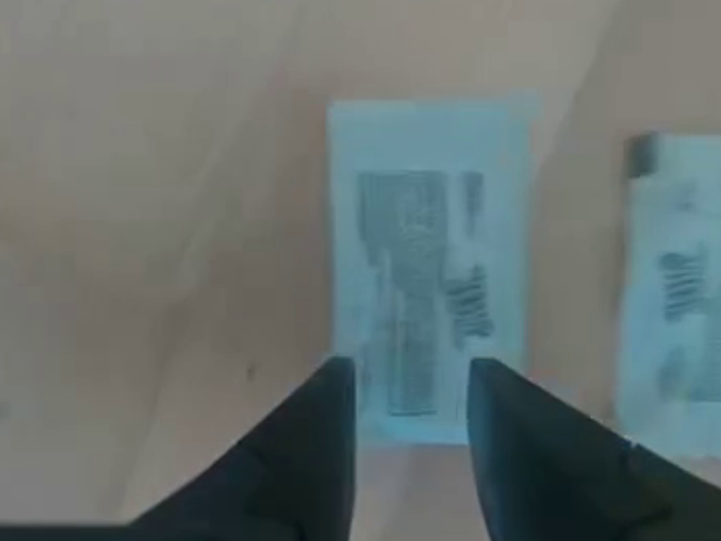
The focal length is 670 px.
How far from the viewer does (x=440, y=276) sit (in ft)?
0.37

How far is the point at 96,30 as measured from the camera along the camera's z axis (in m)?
0.10

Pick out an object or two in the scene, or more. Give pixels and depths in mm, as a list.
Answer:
- pale green-and-white sachet (423, 264): 111 mm

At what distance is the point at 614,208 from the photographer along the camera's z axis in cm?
11.3

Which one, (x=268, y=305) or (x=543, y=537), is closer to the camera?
(x=543, y=537)

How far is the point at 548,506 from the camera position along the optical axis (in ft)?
0.24

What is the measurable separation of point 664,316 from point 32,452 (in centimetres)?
11.0

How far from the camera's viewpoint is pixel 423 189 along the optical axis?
0.359 feet

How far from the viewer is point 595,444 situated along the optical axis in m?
0.07

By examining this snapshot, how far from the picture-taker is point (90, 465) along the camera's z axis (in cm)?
11.2

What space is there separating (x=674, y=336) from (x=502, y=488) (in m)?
0.05

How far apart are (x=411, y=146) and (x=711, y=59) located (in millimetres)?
51

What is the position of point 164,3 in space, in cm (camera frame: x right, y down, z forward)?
(-2.9, -4.0, 10.1)

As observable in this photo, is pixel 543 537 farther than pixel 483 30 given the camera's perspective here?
No

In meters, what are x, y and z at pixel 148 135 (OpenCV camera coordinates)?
(-0.033, -0.021, 0.104)

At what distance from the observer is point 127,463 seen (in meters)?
0.11
